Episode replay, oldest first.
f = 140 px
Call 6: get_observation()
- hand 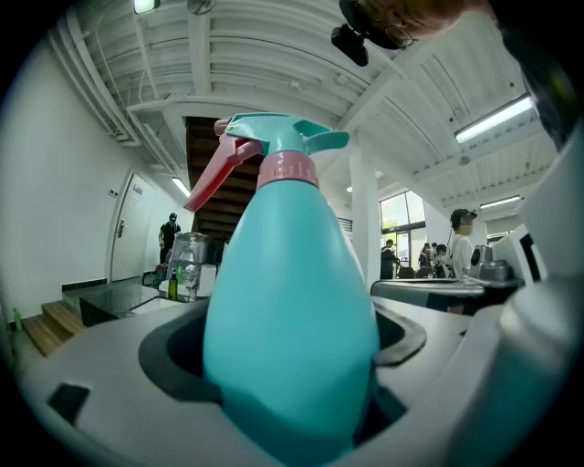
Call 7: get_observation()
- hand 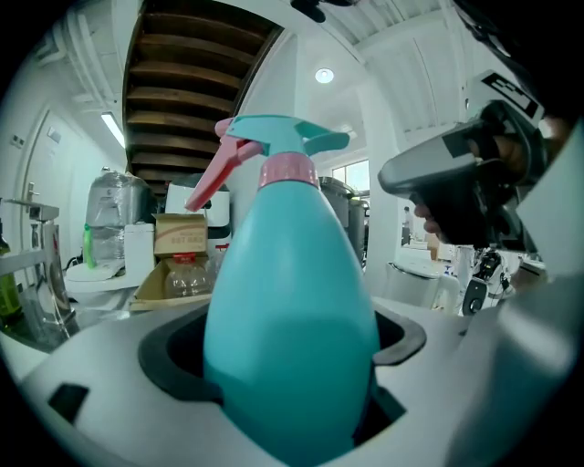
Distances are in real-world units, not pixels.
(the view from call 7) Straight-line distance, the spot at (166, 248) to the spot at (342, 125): 19.1 feet.
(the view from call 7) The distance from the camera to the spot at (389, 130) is 2.8 feet.
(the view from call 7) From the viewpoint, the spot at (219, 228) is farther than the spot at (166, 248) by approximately 1.3 feet.
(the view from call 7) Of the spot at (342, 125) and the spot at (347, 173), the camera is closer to the spot at (342, 125).
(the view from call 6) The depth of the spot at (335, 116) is 4.6 feet.
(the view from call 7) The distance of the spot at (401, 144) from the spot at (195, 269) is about 11.3 feet.
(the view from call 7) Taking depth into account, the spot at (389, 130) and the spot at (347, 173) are 22.9 feet apart.
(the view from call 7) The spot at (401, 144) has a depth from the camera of 6.3 feet.
